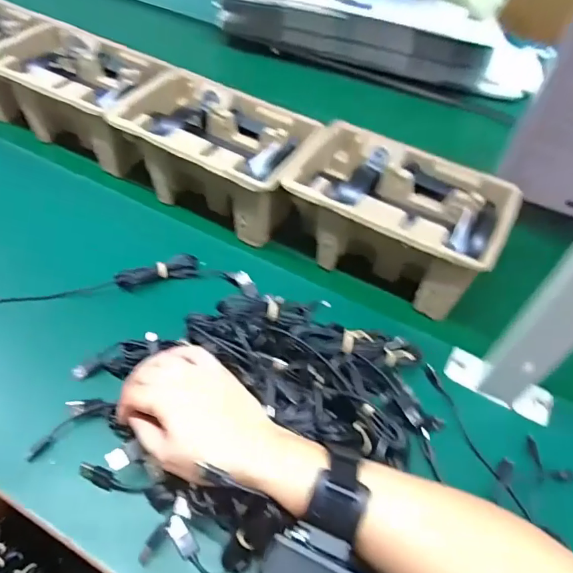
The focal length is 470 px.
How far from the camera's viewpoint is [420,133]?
115.0 centimetres

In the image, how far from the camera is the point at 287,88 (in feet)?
4.146

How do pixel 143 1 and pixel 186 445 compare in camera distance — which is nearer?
pixel 186 445

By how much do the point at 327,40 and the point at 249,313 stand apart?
27.19 inches

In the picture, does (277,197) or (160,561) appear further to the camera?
(277,197)

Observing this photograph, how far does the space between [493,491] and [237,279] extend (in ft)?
1.064

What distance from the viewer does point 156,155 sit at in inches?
23.44

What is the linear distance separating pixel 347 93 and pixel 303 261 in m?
0.784

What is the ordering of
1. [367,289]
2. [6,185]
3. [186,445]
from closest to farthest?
[186,445]
[367,289]
[6,185]

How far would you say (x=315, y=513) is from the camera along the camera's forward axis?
11.47 inches

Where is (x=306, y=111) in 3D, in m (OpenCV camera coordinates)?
(0.051, -0.460, 1.279)

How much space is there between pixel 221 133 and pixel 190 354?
1.115ft

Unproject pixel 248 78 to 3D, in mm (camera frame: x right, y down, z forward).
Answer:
(-100, -537, 1258)

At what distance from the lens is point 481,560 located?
0.872 ft

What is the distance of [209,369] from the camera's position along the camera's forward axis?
0.374m

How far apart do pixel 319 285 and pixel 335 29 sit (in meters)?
0.567

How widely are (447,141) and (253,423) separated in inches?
38.22

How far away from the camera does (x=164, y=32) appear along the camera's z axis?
1.179 meters

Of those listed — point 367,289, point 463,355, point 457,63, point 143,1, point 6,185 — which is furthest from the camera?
point 143,1

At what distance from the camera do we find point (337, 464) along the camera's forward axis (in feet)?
0.997

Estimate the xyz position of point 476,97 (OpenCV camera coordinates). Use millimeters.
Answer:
(330, -328, 861)

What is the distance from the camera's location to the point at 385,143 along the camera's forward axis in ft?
1.886

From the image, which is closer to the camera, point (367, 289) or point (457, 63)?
point (367, 289)
